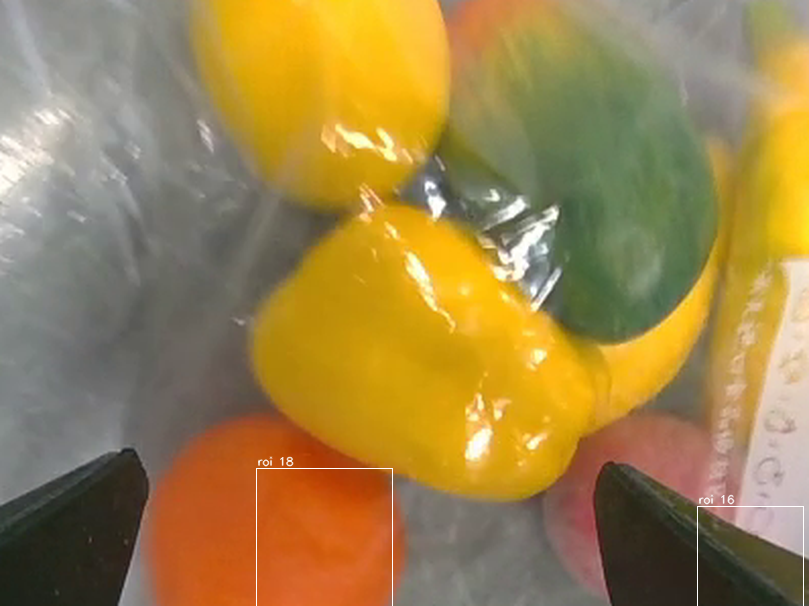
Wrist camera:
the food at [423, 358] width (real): 6.2 centimetres
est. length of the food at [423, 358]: 8.8 centimetres
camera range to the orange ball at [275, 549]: 20.4 centimetres
